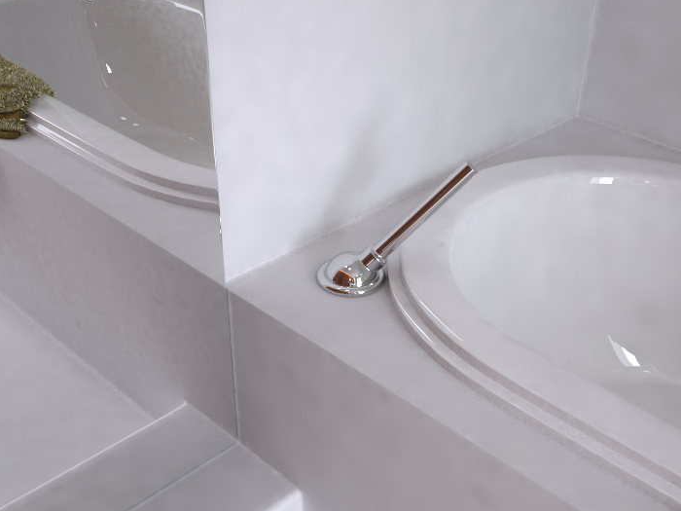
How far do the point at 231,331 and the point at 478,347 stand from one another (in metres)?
0.43

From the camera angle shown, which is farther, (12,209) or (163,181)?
(163,181)

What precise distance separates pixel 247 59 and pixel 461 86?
537 millimetres

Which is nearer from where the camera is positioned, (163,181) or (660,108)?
(163,181)

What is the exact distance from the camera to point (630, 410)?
1.08 m

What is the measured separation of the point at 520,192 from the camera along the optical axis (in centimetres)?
164

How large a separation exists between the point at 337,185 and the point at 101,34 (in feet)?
1.77

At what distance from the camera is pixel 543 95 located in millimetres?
1868

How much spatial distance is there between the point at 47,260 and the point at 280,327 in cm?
35

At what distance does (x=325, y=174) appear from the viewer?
1458 mm

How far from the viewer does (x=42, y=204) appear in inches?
42.3

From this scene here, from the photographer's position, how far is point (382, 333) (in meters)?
1.27

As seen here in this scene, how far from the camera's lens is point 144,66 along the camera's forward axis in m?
1.10

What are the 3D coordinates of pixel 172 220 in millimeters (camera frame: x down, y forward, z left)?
(-49, 1231, 235)

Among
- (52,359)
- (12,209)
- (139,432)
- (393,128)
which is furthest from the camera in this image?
(393,128)

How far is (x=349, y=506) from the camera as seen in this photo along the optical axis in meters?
1.34

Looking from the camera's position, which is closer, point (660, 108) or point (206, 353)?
point (206, 353)

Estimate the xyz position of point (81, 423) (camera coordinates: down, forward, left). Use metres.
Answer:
(0.24, 1.25, 0.37)

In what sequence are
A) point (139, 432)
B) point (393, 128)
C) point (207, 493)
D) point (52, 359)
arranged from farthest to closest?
point (393, 128), point (207, 493), point (139, 432), point (52, 359)

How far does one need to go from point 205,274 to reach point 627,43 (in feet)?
3.61

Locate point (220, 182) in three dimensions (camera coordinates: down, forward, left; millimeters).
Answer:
(-108, 1295, 177)

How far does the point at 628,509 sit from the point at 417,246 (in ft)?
1.90

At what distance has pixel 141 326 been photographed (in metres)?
1.26
